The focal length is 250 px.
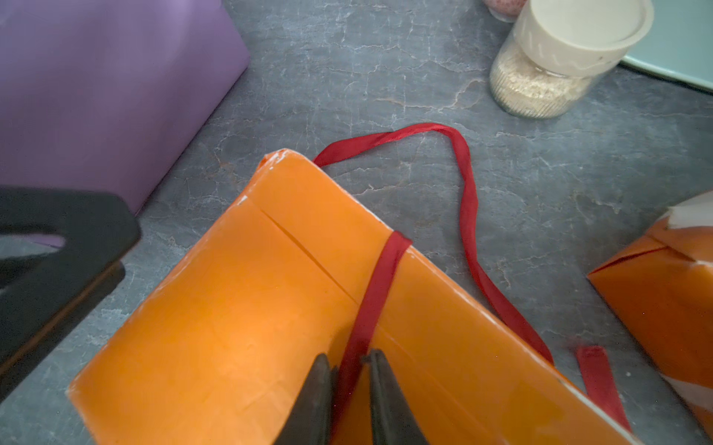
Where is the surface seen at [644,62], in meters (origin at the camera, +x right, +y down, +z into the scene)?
(0.261, -0.131, 0.219)

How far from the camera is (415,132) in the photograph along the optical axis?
0.242m

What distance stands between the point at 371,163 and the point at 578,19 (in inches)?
6.83

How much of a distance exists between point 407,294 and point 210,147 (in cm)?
25.5

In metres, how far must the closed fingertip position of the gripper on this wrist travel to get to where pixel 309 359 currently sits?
0.016

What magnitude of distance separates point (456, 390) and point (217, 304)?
0.327 feet

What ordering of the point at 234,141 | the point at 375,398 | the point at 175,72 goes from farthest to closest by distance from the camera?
the point at 234,141, the point at 175,72, the point at 375,398

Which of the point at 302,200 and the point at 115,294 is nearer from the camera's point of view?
the point at 302,200

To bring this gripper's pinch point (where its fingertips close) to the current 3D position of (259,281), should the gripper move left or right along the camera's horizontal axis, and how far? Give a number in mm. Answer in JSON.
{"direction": "left", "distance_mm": 39}

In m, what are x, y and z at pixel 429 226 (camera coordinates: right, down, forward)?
(0.071, 0.004, 0.219)

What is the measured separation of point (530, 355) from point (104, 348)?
17.2cm

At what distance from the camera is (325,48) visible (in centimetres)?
28.5

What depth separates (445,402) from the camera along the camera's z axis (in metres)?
0.090

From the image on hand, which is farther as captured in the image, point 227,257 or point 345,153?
point 345,153

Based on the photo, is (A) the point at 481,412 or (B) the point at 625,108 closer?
(A) the point at 481,412

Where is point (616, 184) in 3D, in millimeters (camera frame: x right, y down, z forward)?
(230, -30, 213)

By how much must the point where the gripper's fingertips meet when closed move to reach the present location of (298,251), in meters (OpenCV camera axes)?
(-0.023, -0.038, 0.014)

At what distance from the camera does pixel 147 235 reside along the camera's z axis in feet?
0.791

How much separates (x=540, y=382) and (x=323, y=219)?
3.92 inches

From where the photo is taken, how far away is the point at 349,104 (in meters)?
0.261

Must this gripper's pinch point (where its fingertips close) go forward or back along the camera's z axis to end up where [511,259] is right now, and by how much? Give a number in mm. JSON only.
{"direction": "forward", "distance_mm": 110}

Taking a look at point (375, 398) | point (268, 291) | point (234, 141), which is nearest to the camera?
point (375, 398)

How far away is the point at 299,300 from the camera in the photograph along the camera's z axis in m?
0.104

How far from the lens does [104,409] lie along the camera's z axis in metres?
0.100

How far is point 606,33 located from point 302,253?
0.798 feet

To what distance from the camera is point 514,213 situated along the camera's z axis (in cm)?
21.5

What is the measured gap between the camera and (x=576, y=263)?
19.9 cm
